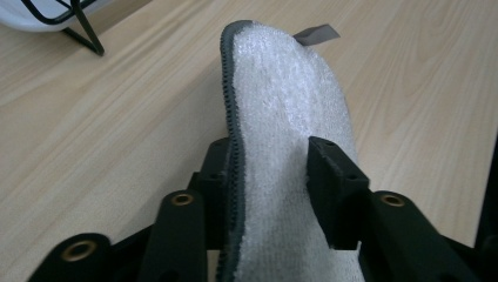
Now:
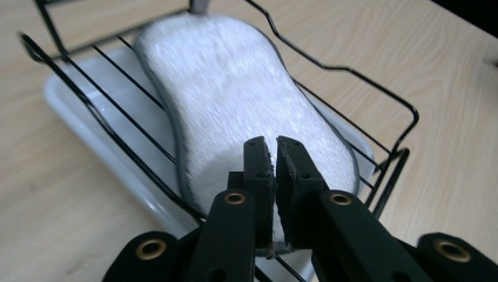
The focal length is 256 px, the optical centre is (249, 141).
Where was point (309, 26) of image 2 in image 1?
out of view
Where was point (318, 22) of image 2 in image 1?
out of view
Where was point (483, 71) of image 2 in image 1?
out of view
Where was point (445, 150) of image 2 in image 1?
out of view
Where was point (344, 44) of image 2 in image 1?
out of view
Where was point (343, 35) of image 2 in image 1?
out of view
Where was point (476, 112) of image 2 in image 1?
out of view
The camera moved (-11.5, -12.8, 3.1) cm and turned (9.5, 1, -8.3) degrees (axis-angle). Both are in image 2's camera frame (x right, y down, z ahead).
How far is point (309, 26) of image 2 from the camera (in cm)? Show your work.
Match in image 1: out of view, so can't triangulate
Estimated depth ≈ 29.9 cm
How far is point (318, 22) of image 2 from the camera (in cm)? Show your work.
Match in image 1: out of view, so can't triangulate
Estimated depth ≈ 30.8 cm
